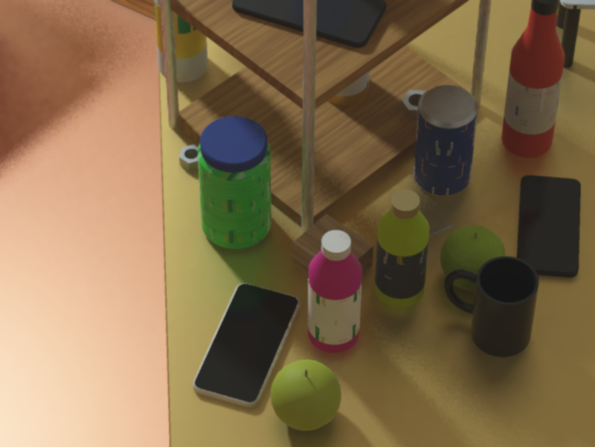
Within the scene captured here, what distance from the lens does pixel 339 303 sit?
2.128 metres

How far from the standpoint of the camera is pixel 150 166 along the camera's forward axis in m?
3.194

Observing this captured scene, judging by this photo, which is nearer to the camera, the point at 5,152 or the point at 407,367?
the point at 407,367

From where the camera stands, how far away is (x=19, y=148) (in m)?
3.217

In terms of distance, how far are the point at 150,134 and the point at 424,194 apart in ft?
3.221

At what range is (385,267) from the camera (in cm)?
219.0

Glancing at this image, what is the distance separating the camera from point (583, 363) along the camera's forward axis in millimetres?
2185

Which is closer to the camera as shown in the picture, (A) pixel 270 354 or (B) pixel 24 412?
(A) pixel 270 354

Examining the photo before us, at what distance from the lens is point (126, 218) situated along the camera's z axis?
3.125m

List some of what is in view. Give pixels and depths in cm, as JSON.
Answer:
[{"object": "mug", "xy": [499, 304], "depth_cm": 212.3}, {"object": "phone", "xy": [246, 345], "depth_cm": 218.9}]

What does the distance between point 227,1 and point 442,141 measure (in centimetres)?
28.2

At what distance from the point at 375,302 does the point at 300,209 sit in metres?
0.146

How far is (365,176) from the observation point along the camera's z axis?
7.660ft

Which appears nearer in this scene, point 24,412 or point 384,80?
point 384,80

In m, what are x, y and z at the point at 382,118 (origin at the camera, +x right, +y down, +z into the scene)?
(0.100, -0.122, 2.393)

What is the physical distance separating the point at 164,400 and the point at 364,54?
0.875m

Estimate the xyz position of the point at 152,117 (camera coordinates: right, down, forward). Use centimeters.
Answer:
(-23.1, -16.9, 326.2)

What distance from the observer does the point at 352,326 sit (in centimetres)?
217.1
